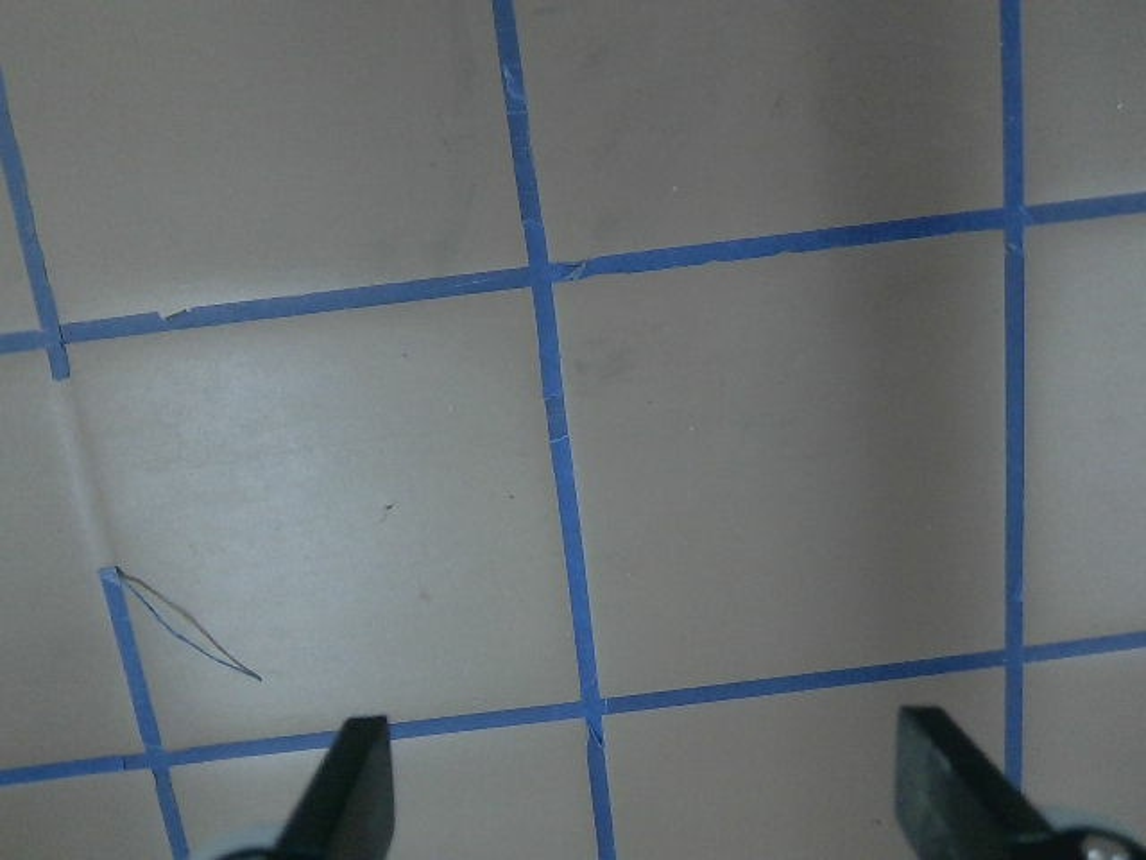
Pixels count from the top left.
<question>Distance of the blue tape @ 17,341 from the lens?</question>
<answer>41.8 centimetres from the camera.</answer>
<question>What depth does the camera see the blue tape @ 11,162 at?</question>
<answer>Its depth is about 39.9 centimetres.</answer>
